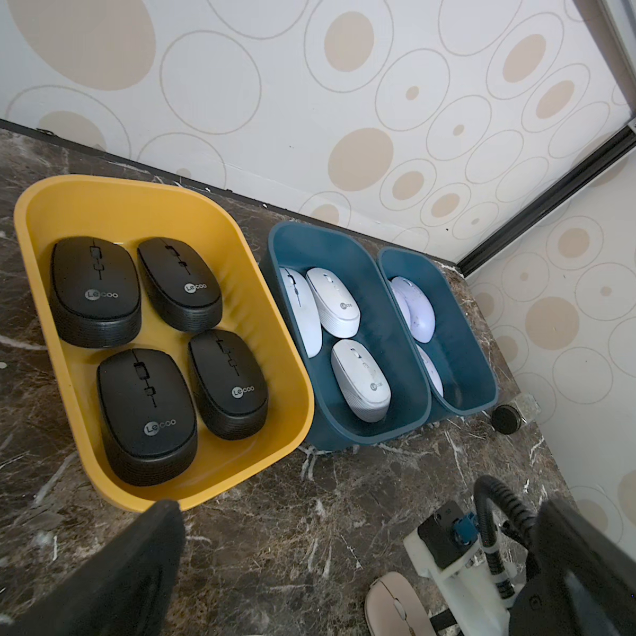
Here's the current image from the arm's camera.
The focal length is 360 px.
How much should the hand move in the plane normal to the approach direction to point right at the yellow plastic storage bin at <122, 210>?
left by 8 inches; up by 1 inch

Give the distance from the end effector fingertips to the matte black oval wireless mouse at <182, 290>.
around 11 inches

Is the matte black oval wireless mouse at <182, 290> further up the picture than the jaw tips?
yes

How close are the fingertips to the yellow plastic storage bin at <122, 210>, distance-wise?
around 13 inches

